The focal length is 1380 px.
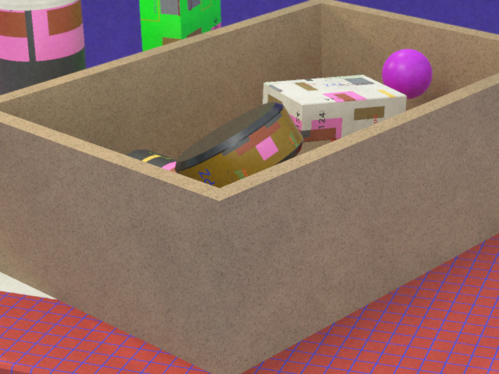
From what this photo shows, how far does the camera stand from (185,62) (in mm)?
1098

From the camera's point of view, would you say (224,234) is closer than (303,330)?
Yes

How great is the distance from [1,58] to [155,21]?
0.451 ft

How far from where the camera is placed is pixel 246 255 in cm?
82.8

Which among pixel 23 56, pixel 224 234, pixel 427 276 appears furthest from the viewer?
pixel 23 56

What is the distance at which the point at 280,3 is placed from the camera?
417.3 cm

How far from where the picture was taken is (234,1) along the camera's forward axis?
4.207 m

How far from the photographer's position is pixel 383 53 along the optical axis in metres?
1.165

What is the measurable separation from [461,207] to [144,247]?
25.0 cm

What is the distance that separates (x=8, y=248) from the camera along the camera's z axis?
978mm

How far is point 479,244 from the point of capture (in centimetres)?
101.5

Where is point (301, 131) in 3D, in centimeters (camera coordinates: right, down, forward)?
(3.7, -3.9, 97.5)

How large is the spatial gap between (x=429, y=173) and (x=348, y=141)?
3.58 inches

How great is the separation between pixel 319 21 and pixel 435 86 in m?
0.130

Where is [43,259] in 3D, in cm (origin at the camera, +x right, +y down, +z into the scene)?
(-14.2, 5.0, 95.1)

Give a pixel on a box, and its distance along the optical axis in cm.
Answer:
(334, 104), 98.0 cm

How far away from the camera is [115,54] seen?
373.9 cm

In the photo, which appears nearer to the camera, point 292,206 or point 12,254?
point 292,206
